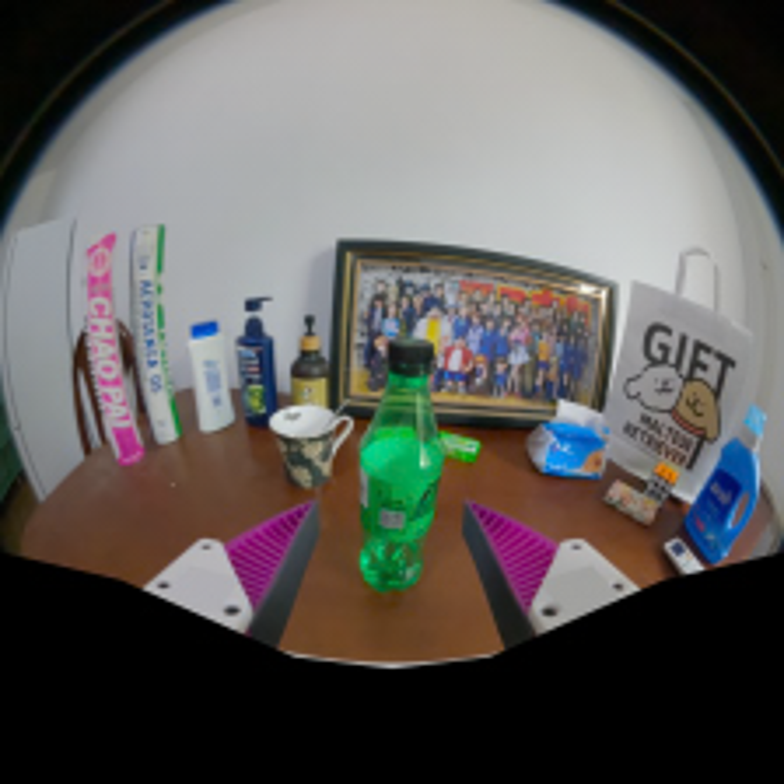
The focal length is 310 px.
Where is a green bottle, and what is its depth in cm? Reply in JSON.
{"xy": [400, 453], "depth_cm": 20.1}
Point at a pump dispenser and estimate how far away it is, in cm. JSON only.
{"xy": [253, 348], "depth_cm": 49.4}
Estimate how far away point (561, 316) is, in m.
0.563
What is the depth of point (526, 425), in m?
0.601
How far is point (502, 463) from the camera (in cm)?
49.7
